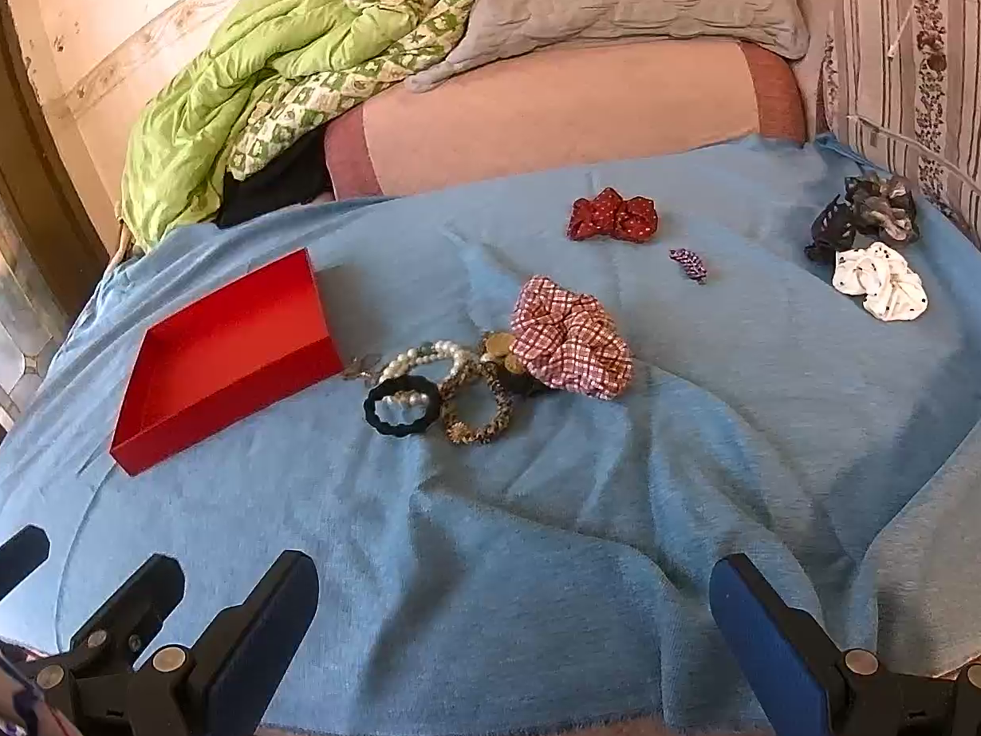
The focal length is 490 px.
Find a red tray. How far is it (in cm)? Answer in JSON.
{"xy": [254, 342], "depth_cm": 45.9}
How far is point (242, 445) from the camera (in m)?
0.352
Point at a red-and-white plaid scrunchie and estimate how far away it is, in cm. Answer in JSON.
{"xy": [569, 346], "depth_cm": 29.8}
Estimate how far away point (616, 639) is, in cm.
20.6
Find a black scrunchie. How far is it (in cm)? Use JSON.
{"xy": [409, 381], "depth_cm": 34.1}
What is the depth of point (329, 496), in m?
0.296
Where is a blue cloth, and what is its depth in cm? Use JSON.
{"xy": [923, 500], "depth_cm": 17.8}
